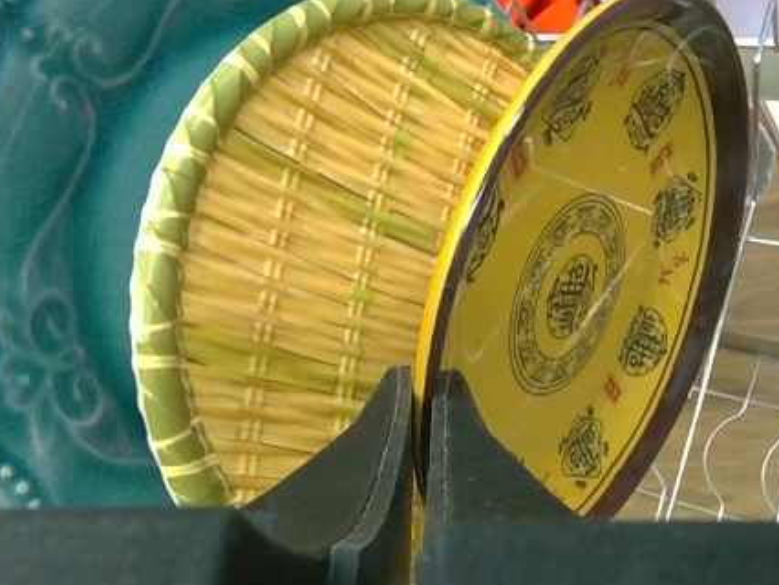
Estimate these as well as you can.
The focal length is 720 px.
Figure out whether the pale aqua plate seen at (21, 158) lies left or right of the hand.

The answer is left.

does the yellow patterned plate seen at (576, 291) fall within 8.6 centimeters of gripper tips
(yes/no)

yes

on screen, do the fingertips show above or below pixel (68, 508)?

In the camera image, the fingertips are above pixel (68, 508).

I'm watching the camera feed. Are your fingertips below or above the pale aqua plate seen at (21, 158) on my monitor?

The fingertips appear below the pale aqua plate seen at (21, 158) in the image.

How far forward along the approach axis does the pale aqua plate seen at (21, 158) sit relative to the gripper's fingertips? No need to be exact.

Approx. 3 centimeters.

